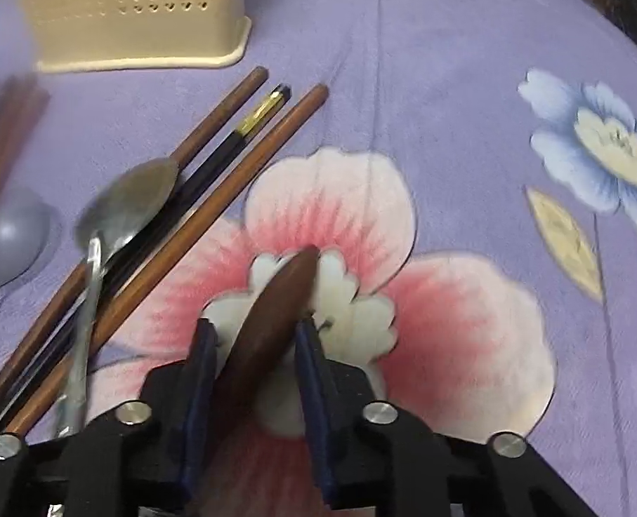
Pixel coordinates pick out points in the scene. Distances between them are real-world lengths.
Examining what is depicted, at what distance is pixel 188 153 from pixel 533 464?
0.162m

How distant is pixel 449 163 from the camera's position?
0.599ft

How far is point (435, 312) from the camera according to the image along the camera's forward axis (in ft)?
0.470

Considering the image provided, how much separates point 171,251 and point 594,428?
165mm

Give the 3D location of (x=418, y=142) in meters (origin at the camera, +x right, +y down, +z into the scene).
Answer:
(0.046, -0.052, 0.189)

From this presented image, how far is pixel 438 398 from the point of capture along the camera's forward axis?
12.7 centimetres

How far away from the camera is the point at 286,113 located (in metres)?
0.192

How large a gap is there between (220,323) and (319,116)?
0.110 metres

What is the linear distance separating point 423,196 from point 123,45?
6.95 inches

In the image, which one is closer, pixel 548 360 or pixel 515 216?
pixel 548 360

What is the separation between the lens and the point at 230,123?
0.610ft

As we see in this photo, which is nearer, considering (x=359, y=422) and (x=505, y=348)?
(x=359, y=422)

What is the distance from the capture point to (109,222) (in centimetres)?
13.8

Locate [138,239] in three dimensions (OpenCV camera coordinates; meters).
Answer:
(-0.063, -0.006, 0.143)

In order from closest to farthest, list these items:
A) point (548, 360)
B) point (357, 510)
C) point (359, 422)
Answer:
point (359, 422)
point (357, 510)
point (548, 360)

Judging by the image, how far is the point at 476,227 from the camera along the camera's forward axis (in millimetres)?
165

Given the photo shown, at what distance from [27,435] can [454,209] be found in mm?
175

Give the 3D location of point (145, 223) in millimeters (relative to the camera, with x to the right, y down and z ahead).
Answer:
(-58, -12, 138)

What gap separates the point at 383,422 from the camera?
0.080 metres

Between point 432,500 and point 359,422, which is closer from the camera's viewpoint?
point 432,500

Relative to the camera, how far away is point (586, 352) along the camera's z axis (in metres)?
0.137

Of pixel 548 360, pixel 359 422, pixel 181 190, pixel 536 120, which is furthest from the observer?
pixel 536 120

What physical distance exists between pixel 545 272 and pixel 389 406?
0.347ft
